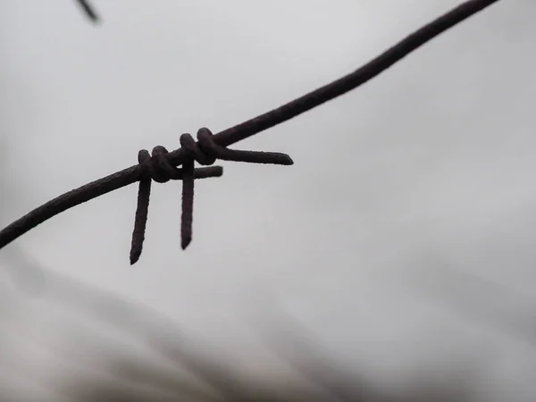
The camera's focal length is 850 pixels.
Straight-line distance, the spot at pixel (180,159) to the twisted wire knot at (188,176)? Roughly 0.5 cm.
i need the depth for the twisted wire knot Roughly 16.4 cm.
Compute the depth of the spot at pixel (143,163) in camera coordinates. Roughly 16.8 cm.
